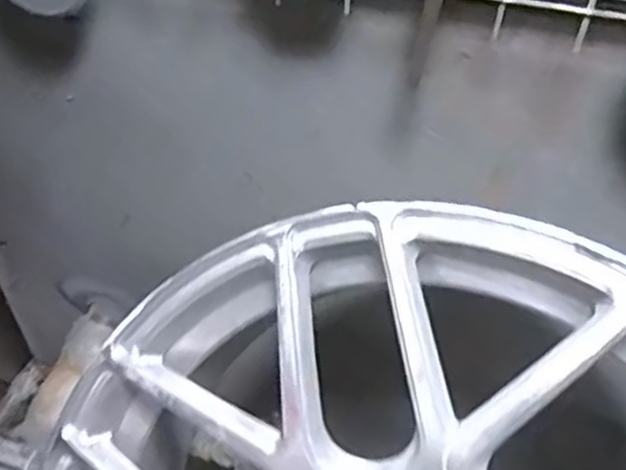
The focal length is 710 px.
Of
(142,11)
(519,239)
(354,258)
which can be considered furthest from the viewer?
(142,11)

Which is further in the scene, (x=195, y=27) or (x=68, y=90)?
(x=68, y=90)

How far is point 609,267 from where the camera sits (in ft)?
1.427

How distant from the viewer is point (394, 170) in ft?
2.237

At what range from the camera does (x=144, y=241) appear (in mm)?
840

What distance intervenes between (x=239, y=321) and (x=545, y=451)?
370 mm

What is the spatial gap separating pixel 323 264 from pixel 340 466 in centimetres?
13.7

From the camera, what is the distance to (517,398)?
45.5cm

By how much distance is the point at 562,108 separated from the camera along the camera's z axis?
1.955 ft

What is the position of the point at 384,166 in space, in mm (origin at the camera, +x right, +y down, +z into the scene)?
(65, -65, 684)

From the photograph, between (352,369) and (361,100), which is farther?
(352,369)

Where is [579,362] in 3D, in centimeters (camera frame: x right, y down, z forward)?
(15.3, 7.4, 43.8)

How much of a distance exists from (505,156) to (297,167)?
19.7 centimetres

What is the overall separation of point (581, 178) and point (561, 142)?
0.042 m

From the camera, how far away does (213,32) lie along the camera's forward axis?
2.102 ft

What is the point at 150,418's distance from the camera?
0.549 metres

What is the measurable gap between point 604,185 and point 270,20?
0.318m

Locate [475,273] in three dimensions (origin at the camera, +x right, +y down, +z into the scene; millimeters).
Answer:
(107, 25, 497)

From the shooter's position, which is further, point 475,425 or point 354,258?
point 354,258

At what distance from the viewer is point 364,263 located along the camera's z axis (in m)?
0.521

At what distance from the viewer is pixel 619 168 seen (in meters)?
0.623

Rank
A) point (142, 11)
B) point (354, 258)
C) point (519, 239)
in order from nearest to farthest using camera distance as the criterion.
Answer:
point (519, 239) → point (354, 258) → point (142, 11)

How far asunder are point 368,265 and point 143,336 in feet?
0.559
